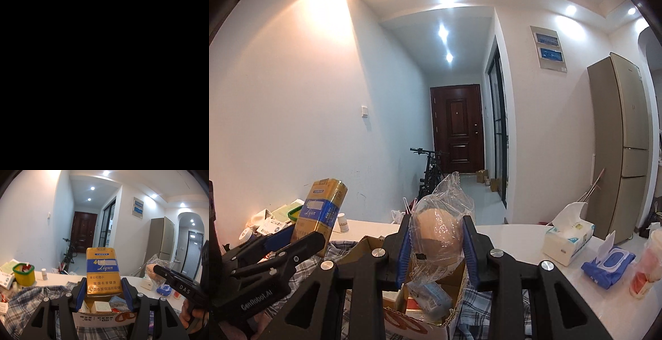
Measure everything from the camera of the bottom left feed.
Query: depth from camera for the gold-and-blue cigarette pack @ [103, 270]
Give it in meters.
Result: 0.122 m.
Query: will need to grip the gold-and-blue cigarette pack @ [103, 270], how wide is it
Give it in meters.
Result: 0.050 m or so.
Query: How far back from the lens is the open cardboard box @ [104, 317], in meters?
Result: Roughly 0.166 m.
